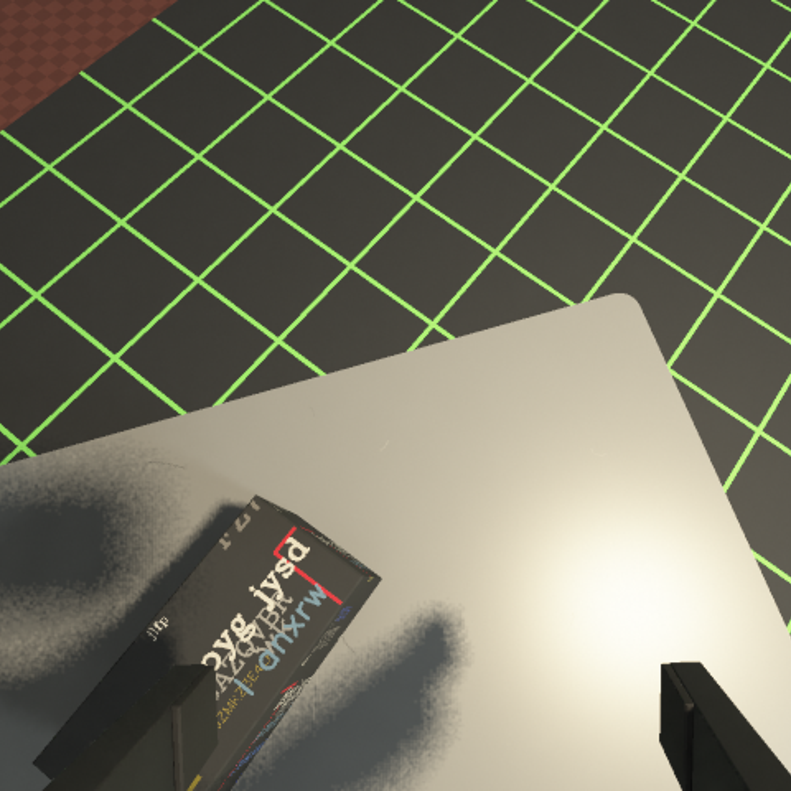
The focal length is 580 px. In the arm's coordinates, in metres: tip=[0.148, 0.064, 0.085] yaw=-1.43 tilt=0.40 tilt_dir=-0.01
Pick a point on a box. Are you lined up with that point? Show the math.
Box: pixel (238, 630)
Where the gripper would land: (441, 647)
Offset right in the image: about -0.070 m
Offset up in the image: about 0.012 m
Image right, in the arm's axes = (cos(yaw), sin(yaw)) = (cos(-1.43), sin(-1.43)) = (0.140, -0.990)
Image up, in the arm's axes = (-sin(yaw), cos(yaw)) = (0.990, 0.140)
Move = offset right * image right + offset up * image up = -0.070 * (0.140, -0.990) + 0.012 * (0.990, 0.140) = (0.002, 0.071) m
Target = tip + move = (0.148, 0.064) + (0.002, 0.071) = (0.150, 0.135) m
Distance to move = sqrt(0.002^2 + 0.071^2) = 0.071 m
Lined up (within 0.02 m)? 0.071 >= 0.02, so no
